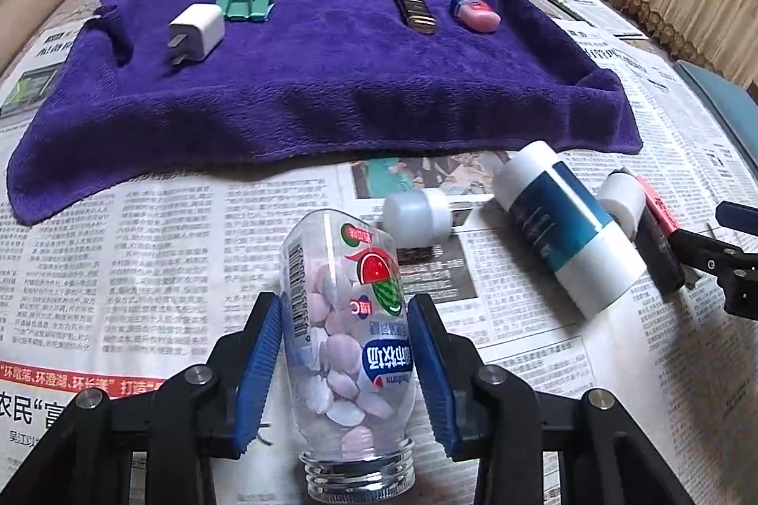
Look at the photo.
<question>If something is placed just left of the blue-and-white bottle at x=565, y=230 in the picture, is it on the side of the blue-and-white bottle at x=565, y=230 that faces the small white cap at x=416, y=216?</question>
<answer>yes</answer>
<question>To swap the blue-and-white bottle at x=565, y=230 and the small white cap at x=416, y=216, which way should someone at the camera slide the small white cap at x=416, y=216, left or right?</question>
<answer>right</answer>
